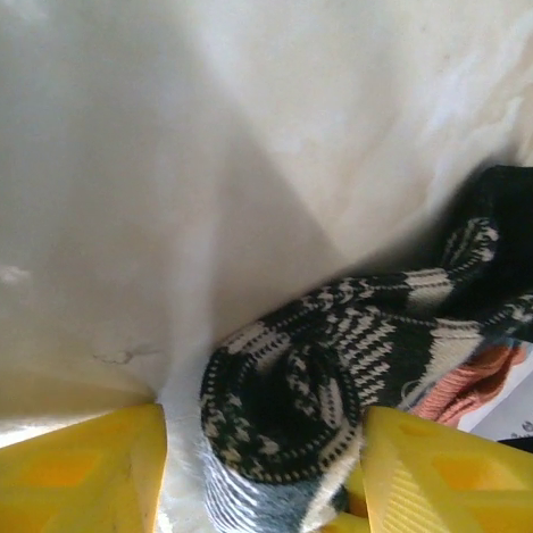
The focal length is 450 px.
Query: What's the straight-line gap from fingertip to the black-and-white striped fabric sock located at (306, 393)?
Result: Distance is 1.3 cm.
